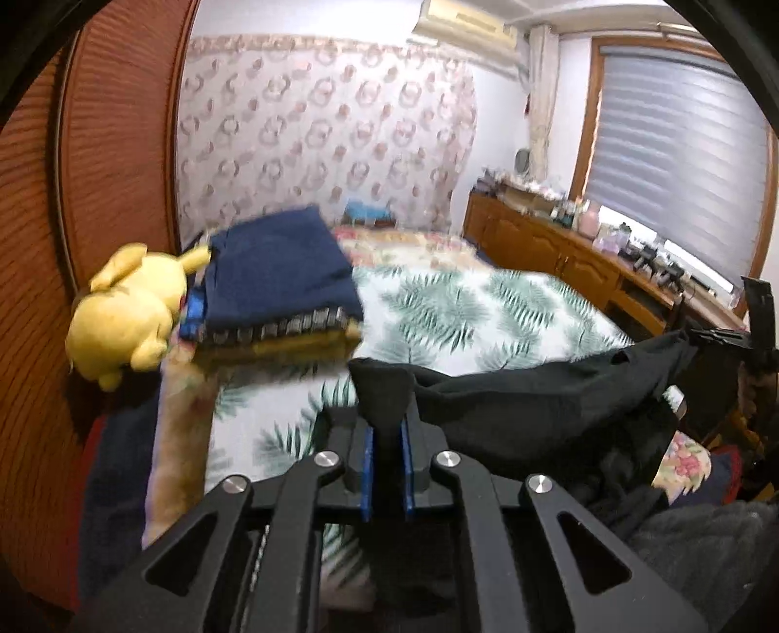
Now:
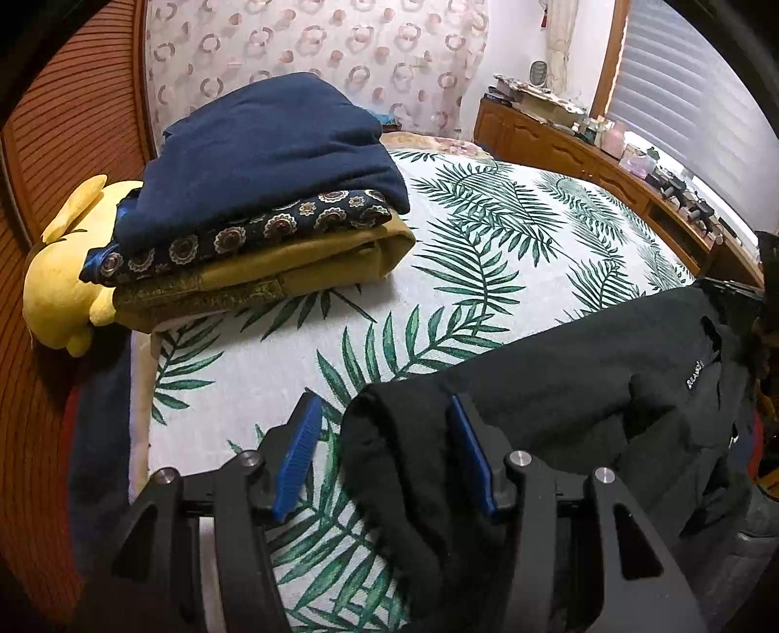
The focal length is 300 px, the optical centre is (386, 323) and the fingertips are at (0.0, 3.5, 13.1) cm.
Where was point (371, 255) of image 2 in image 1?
[339, 346]
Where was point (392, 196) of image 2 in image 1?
[352, 315]
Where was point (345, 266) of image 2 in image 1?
[325, 349]
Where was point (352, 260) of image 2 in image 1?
[329, 347]
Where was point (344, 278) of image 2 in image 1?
[325, 356]
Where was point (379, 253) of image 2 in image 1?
[343, 345]
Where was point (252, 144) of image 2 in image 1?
[276, 274]
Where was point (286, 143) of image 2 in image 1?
[297, 279]
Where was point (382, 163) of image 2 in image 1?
[349, 293]
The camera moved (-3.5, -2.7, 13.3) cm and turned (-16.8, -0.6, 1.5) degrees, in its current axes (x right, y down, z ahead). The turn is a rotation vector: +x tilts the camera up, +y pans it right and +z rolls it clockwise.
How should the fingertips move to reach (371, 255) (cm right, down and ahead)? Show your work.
Same point in image 1: (339, 346)
Lens distortion: small
Corrected for the turn = (339, 346) rotated by (16.8, 0.6, -1.5) degrees = (341, 258)
Disparity in x = 341 - 371 = -30 px
Pixels from centre = 341 - 386 = -45 px
Depth = (focal length * move right - pixels from centre * move ahead) / disparity = (300 * (-3.5) - (-45) * 13.3) / (-30) = (-1050 - (-598.5)) / (-30) = -451.5 / (-30) = 15.1 cm
Right of the camera = (x - centre x) * depth / focal length = (371 - 386) * 15.1 / 300 = -0.8 cm
Down from the camera = (y - centre y) * depth / focal length = (255 - 323) * 15.1 / 300 = -3.4 cm
Offset = (right, down, depth) - fingertips = (-0.8, -3.4, 15.1) - (0.0, 3.5, 13.1) = (-0.8, -6.9, 2.0) cm
Is that point where the fingertips would close? no
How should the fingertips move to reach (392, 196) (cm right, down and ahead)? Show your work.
Same point in image 1: (352, 315)
Lens distortion: small
Corrected for the turn = (352, 315) rotated by (16.8, 0.6, -1.5) degrees = (352, 225)
Disparity in x = 352 - 392 = -40 px
Pixels from centre = 352 - 386 = -34 px
Depth = (focal length * move right - pixels from centre * move ahead) / disparity = (300 * (-3.5) - (-34) * 13.3) / (-40) = (-1050 - (-452.2)) / (-40) = -597.8 / (-40) = 14.9 cm
Right of the camera ~ 0.3 cm
Down from the camera ~ -6.8 cm
Offset = (right, down, depth) - fingertips = (0.3, -6.8, 14.9) - (0.0, 3.5, 13.1) = (0.3, -10.3, 1.8) cm
Is that point where the fingertips would close? no
